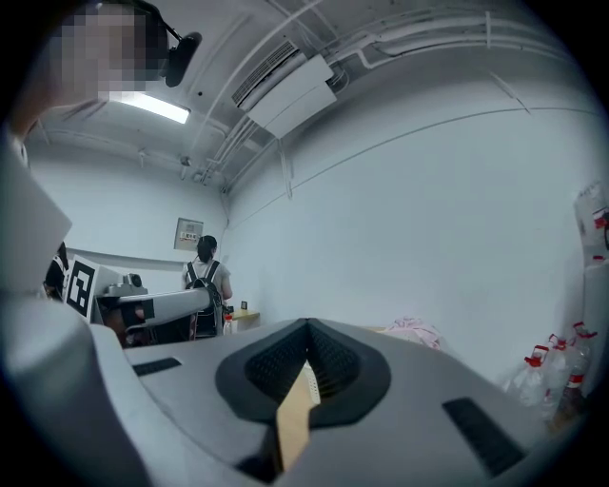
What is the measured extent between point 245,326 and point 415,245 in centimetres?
238.1

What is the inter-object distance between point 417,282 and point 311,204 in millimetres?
1130

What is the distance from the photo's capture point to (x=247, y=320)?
1.912 meters

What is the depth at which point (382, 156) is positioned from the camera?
101.6 centimetres

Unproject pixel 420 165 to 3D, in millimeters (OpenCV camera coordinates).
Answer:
(841, -582, 824)

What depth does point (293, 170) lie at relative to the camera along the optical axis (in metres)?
1.690

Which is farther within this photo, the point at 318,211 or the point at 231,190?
the point at 231,190

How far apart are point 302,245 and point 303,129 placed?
1640mm

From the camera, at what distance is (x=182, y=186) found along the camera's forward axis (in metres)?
2.082

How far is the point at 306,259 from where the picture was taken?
1.370 m

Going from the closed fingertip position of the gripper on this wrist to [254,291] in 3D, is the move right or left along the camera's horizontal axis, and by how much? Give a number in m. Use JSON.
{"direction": "left", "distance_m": 0.703}

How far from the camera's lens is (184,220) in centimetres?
207.2

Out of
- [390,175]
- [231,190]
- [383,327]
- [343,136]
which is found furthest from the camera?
[231,190]

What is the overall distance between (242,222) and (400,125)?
246.3 centimetres

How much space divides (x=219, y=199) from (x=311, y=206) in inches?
90.66

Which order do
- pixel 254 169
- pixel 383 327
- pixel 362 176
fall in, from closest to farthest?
pixel 383 327 → pixel 362 176 → pixel 254 169

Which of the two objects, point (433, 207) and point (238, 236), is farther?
point (238, 236)

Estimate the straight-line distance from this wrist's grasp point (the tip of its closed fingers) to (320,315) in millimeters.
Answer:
1243

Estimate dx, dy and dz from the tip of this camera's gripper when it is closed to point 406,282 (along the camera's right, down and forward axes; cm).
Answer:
(67.2, 20.3, 72.0)

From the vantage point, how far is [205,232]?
2.346 meters

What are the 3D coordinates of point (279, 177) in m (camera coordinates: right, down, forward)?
(-0.368, -0.897, 1.833)

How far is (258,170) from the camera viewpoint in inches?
88.06

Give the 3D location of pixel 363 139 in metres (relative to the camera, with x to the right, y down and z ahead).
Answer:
(0.543, -0.985, 1.133)

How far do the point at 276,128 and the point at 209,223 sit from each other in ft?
6.678

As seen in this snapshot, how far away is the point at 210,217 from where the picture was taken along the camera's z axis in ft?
8.093

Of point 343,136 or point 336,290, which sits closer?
point 336,290

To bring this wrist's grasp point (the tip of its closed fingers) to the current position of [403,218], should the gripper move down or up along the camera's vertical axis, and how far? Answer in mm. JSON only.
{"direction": "up", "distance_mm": 229}
